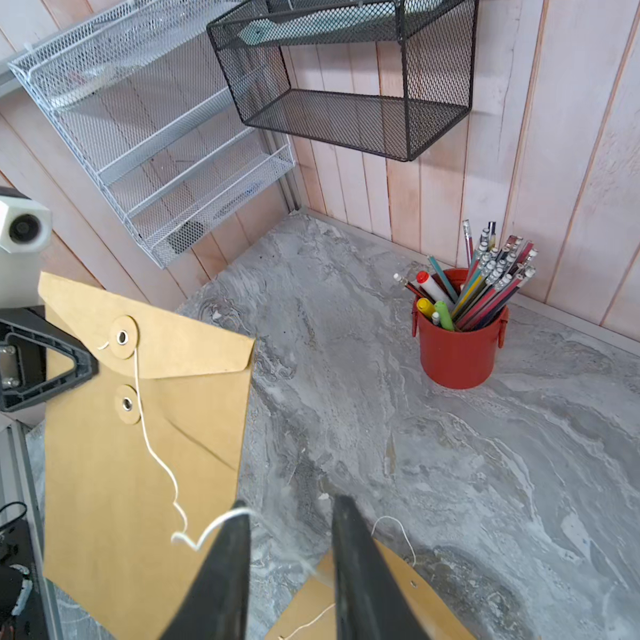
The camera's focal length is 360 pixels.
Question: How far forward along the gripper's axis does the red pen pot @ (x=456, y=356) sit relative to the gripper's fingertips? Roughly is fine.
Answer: 30 cm in the pointing direction.

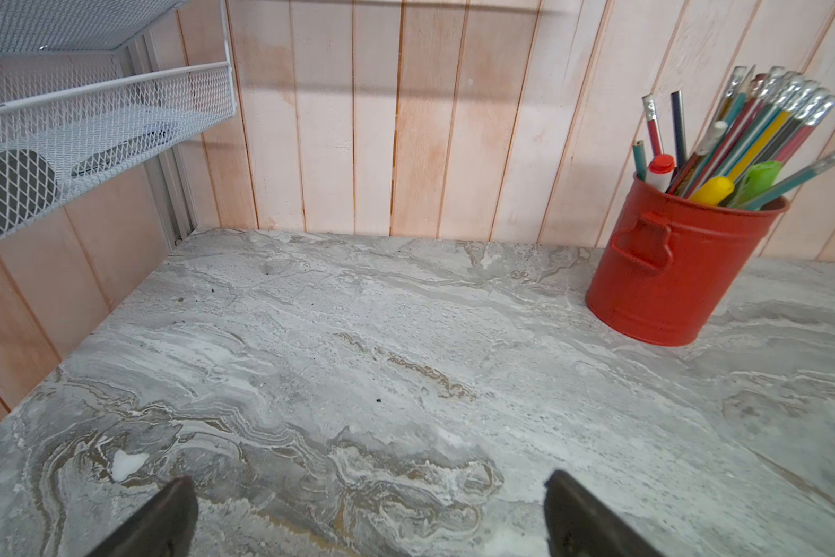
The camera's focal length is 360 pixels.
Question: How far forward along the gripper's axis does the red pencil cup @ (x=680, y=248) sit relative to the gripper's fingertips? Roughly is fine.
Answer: 18 cm in the pointing direction.

